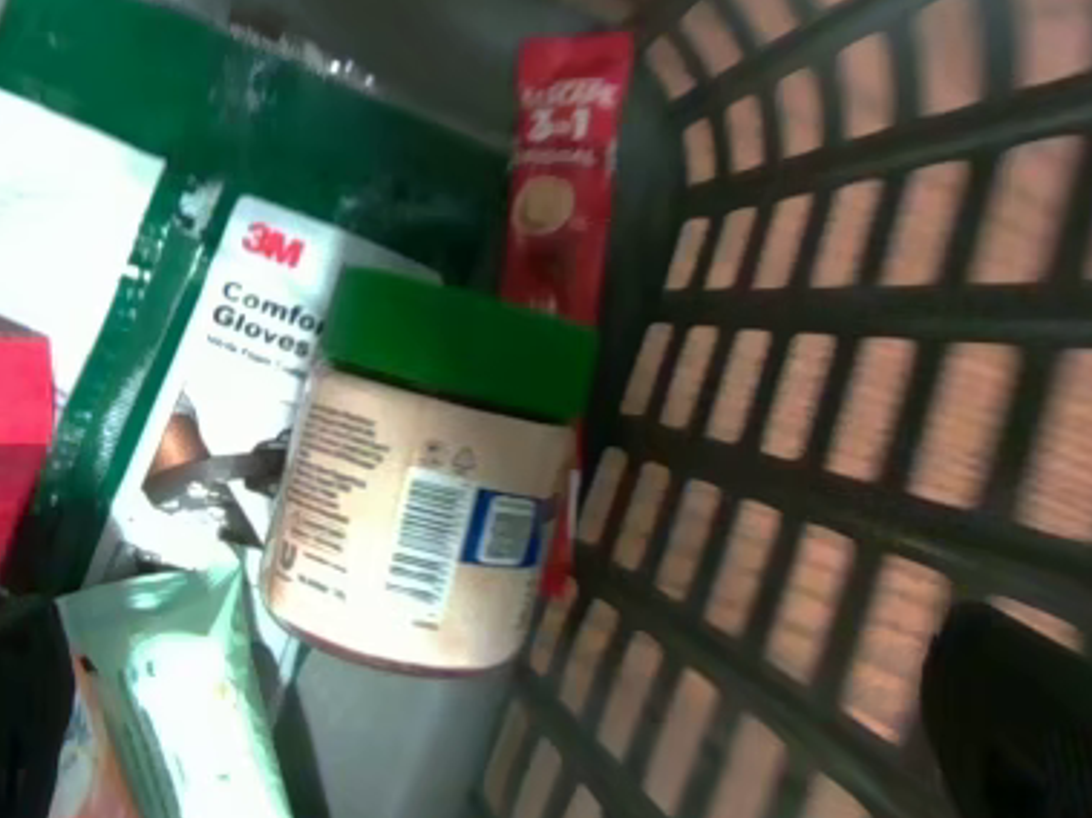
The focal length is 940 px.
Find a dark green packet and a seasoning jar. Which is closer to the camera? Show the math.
Dark green packet: pixel (257, 128), depth ≈ 25.2 cm
Seasoning jar: pixel (448, 390), depth ≈ 20.2 cm
Compare the depths: 20.2 < 25.2
Answer: seasoning jar
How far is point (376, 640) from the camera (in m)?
0.20
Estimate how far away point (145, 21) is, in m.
0.25
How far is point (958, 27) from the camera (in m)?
0.17
